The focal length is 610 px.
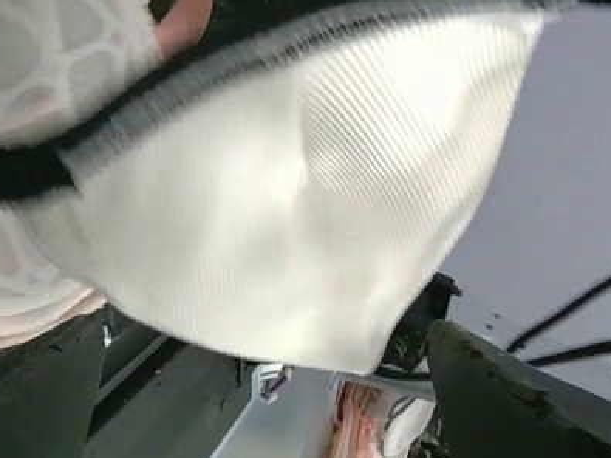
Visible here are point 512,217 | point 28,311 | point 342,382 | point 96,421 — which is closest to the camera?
point 28,311

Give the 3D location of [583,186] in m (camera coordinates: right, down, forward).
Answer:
(0.332, -0.050, 0.738)

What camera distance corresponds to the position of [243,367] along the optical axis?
1.629ft

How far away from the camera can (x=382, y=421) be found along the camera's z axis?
96.0cm

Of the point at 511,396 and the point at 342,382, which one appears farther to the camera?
the point at 342,382

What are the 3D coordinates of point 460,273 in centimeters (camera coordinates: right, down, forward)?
(20.6, 6.0, 81.7)

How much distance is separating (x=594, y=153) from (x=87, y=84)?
2.110 ft

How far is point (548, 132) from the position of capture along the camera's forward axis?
735mm

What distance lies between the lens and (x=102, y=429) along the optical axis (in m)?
0.32

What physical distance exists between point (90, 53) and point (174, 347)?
8.15 inches

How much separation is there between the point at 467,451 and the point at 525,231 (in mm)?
702

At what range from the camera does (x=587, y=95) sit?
712mm

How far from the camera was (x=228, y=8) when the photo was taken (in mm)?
384

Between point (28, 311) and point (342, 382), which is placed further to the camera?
point (342, 382)

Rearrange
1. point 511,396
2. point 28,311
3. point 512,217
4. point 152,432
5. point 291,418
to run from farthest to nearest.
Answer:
point 512,217, point 291,418, point 152,432, point 28,311, point 511,396

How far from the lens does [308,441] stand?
0.78 m

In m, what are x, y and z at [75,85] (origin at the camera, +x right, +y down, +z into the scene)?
(-0.093, -0.058, 0.241)

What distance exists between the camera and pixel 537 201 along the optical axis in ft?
2.49

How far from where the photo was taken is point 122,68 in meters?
0.26

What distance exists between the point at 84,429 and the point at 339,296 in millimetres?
64

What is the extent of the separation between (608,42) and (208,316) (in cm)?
70.7

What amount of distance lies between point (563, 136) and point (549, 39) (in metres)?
0.11

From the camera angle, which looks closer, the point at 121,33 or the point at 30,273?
the point at 30,273
